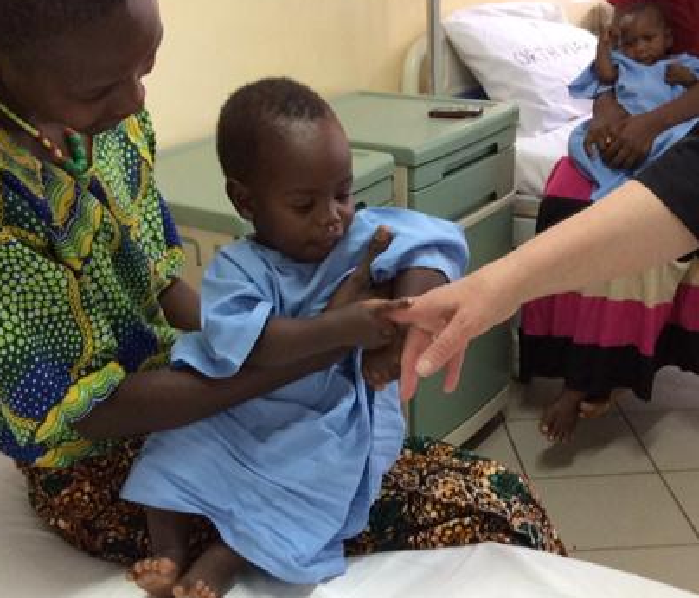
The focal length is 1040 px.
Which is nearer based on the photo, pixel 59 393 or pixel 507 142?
pixel 59 393

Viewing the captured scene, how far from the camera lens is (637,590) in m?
1.27

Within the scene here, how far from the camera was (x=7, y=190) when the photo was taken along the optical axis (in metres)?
1.19

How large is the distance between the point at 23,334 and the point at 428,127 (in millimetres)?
1681

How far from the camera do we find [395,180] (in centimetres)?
249

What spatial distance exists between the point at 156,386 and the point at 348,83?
211cm

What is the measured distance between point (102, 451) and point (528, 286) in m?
0.64

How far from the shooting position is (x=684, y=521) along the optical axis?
2.63 metres

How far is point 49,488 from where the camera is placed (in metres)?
1.46

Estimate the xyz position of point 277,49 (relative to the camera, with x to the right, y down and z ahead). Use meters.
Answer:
(-0.20, -0.69, 2.94)

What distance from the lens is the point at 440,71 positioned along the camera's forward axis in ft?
11.1

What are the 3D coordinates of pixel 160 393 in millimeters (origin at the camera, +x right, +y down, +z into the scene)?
(-234, 117, 1293)

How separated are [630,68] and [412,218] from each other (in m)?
1.78

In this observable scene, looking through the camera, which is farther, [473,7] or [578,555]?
[473,7]

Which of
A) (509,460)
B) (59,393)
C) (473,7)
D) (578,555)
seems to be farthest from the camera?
(473,7)

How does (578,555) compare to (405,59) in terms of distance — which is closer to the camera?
(578,555)

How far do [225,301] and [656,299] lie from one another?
1851 mm

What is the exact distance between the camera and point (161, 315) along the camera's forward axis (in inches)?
60.2

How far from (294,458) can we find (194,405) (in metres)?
0.16

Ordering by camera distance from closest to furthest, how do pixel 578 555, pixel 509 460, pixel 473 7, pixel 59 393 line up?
pixel 59 393 < pixel 578 555 < pixel 509 460 < pixel 473 7

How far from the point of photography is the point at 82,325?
1254mm

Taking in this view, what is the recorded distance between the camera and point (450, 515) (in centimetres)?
146

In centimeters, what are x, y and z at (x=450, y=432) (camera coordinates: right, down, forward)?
(28, 37, 284)
